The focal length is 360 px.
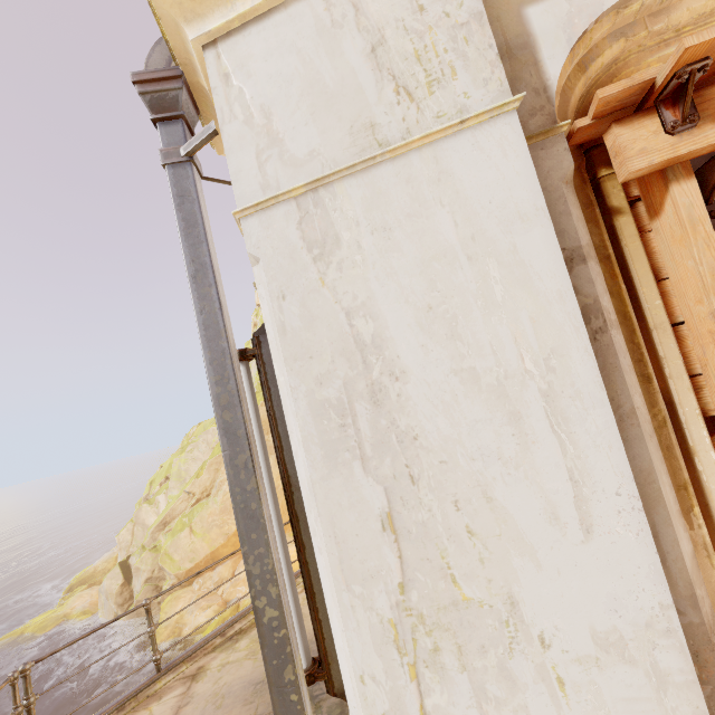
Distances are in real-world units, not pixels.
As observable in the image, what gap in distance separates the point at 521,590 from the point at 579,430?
0.50m

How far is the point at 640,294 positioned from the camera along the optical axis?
1.33 metres

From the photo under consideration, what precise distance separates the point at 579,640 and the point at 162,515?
100ft

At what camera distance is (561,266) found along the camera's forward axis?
1.06m

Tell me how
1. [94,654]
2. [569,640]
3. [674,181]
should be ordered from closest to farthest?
[569,640]
[674,181]
[94,654]

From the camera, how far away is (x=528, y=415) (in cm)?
106

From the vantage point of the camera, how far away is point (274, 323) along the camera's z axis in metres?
1.29

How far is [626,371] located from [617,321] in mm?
182

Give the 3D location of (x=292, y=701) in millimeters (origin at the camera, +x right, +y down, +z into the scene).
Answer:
(-249, 1308, 1361)

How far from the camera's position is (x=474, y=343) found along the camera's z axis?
43.6 inches

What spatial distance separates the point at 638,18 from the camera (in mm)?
1343

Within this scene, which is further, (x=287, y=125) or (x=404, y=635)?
(x=287, y=125)

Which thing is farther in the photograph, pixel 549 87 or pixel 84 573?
pixel 84 573

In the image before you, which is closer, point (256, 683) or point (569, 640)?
point (569, 640)

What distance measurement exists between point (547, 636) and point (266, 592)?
987 millimetres

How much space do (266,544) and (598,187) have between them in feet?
6.32

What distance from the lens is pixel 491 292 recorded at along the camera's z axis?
3.62 feet

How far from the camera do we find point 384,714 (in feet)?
3.68

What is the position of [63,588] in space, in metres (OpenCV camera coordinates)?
(-30.75, 24.10, 37.34)

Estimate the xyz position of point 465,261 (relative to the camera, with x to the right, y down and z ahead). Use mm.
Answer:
(340, -301, 1126)

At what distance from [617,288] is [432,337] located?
762mm

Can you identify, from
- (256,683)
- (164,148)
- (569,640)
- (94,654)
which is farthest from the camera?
(94,654)

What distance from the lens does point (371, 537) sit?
1.16m
